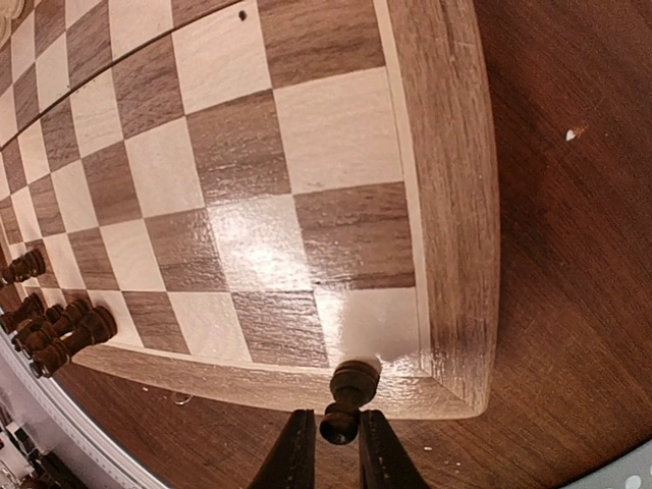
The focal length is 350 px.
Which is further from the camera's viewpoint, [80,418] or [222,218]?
[80,418]

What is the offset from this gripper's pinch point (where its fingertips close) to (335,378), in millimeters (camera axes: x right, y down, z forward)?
(0, -10, 14)

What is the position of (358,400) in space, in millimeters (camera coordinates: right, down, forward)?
(8, 49, 99)

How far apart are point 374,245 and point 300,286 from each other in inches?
1.06

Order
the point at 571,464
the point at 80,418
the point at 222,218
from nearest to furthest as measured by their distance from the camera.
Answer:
the point at 222,218
the point at 571,464
the point at 80,418

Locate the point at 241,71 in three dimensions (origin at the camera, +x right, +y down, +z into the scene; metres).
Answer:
(-0.025, -0.047, 0.086)

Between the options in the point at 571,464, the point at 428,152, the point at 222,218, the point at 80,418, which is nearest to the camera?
the point at 428,152

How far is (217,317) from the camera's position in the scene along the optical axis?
0.389ft

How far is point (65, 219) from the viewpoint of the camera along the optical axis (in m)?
0.130

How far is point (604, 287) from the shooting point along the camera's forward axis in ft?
0.327

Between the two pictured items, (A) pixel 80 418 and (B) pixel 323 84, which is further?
(A) pixel 80 418

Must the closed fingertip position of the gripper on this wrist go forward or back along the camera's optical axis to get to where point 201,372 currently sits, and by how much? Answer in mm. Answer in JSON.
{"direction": "forward", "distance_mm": 42}

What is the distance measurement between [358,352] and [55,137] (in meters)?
0.155

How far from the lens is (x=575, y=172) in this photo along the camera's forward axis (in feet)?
0.302

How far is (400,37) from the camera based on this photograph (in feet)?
0.239

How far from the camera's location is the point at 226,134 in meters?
0.094

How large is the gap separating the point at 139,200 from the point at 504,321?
0.141m

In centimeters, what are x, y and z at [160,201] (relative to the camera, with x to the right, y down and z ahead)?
(-5.8, -1.4, 10.9)

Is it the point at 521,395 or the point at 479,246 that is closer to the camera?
the point at 479,246

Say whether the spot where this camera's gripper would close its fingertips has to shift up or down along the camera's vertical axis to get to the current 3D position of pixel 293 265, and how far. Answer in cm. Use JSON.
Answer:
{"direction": "up", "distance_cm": 4.7}

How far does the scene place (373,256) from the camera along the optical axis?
0.308ft

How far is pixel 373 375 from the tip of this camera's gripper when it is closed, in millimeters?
22

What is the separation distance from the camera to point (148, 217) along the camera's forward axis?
4.43 inches

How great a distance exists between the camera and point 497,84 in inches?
3.58

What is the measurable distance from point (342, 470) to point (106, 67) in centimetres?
22.7

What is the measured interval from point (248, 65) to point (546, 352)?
0.478 ft

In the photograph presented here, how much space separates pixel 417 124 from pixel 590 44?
71 millimetres
